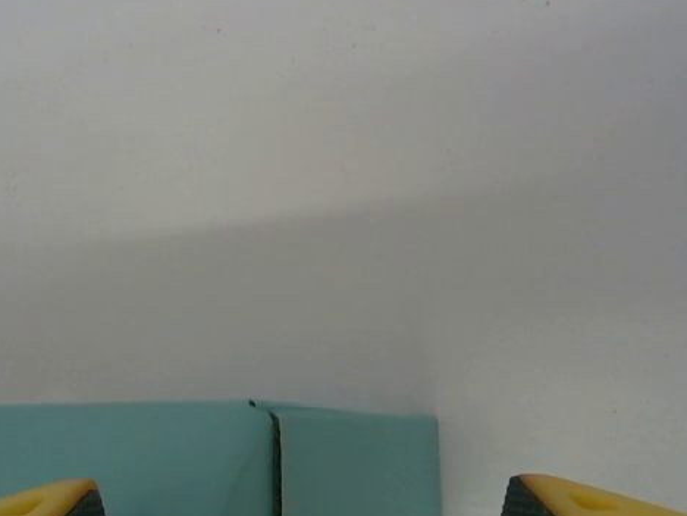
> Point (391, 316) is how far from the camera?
About 207 millimetres from the camera.
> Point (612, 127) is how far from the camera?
About 192 millimetres from the camera.
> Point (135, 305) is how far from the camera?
About 259 millimetres from the camera.
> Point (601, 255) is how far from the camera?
About 183 millimetres from the camera.
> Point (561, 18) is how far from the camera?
About 209 millimetres from the camera.
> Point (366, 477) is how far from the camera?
About 144 millimetres from the camera.
